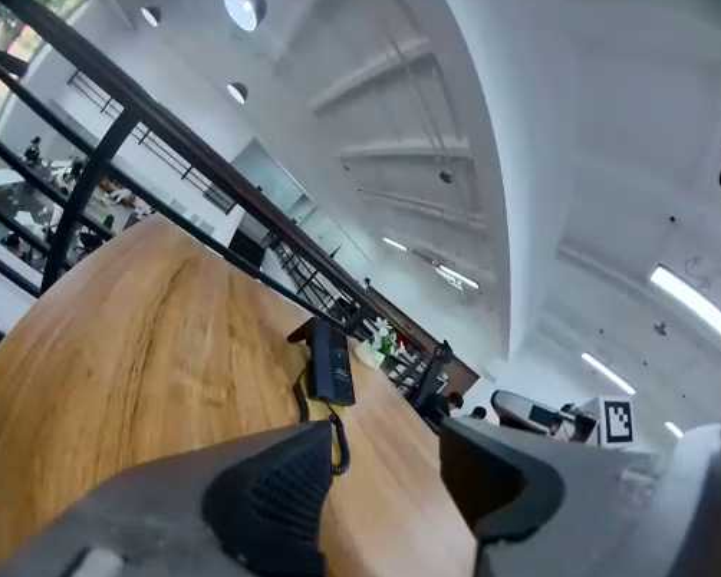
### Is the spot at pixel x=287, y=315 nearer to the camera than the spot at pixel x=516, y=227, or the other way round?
the spot at pixel x=287, y=315

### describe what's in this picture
A tilted wrist-camera view shows gripper jaws in front of a wooden table with a black corded device on it, beside a railing in a large white-ceilinged indoor space with people in the background.

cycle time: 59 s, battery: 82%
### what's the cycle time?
The cycle time is 59 s.

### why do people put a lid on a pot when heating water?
A lid keeps the heat in so the water boils faster.

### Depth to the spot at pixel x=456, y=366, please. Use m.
4.59 metres

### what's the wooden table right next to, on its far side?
a dark metal railing

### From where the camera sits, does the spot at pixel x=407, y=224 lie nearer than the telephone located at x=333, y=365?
no

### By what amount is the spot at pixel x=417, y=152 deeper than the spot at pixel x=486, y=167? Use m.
2.27 metres

